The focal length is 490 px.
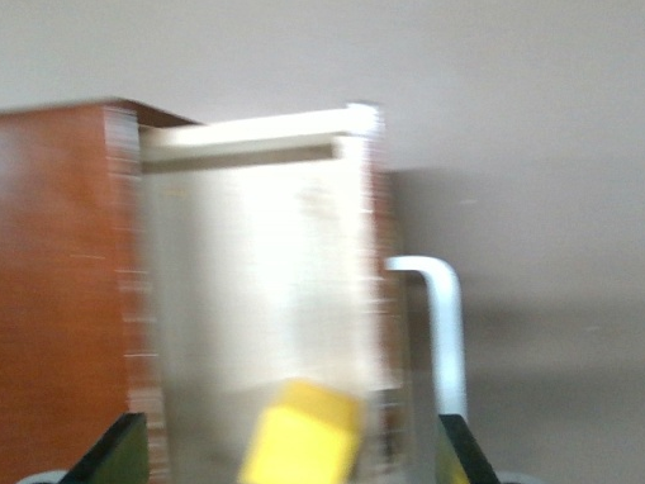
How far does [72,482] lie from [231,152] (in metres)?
0.193

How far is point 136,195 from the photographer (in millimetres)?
243

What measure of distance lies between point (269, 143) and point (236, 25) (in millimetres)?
216

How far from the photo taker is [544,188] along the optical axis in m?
0.394

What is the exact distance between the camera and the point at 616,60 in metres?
0.375

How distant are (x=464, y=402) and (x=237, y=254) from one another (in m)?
0.254

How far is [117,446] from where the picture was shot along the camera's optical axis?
12.9 centimetres

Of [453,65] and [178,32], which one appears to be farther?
[178,32]

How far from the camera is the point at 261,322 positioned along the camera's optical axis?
0.294 m

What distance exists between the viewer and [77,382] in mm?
257

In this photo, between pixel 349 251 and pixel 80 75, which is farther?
pixel 80 75

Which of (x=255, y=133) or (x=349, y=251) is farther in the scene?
(x=349, y=251)

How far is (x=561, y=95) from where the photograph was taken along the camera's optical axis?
15.13 inches

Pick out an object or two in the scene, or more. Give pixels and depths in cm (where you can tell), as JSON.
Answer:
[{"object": "white handle", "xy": [441, 331]}, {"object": "yellow block", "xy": [303, 445], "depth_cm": 26.0}]

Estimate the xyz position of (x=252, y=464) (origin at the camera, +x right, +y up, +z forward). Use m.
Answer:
(-0.038, -0.122, 0.266)

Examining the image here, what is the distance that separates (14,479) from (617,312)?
0.434 m

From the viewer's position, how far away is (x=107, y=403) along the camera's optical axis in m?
0.255

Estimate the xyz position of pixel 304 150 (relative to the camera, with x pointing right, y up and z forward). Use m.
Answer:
(-0.010, 0.051, 0.275)
